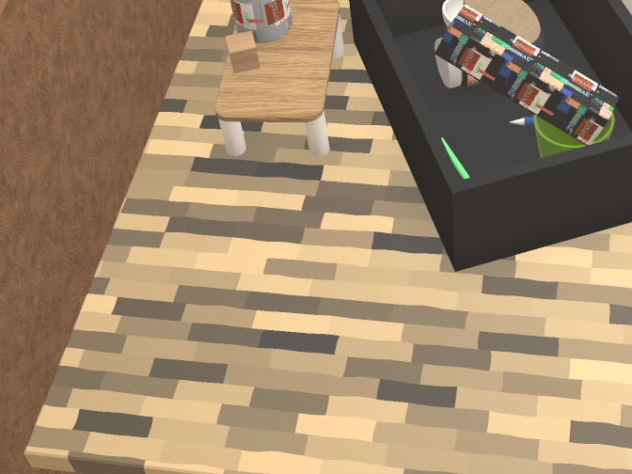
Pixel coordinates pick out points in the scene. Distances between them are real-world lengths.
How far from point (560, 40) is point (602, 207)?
0.976 ft

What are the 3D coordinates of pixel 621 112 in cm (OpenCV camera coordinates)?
(34.1, -13.9, 132.1)

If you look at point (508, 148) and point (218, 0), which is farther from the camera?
point (218, 0)

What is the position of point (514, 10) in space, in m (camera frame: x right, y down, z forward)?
(0.220, -0.251, 1.313)

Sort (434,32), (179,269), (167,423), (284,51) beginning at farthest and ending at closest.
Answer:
1. (434,32)
2. (284,51)
3. (179,269)
4. (167,423)

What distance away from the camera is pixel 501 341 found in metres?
1.15

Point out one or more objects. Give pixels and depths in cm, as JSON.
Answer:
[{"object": "box", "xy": [527, 75], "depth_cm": 117.0}, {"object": "block", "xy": [243, 52], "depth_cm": 131.7}]

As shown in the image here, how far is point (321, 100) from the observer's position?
1.29 metres

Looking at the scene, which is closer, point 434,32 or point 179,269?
point 179,269

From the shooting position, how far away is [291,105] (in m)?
1.29

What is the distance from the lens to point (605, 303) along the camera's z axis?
1165mm

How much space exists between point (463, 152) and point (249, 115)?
9.39 inches

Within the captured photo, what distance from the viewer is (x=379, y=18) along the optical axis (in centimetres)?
129.4

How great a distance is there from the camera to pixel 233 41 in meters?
1.33

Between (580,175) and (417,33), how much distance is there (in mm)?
379

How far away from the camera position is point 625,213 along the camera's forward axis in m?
1.21

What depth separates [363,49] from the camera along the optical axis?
1400 millimetres

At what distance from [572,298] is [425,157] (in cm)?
20.3
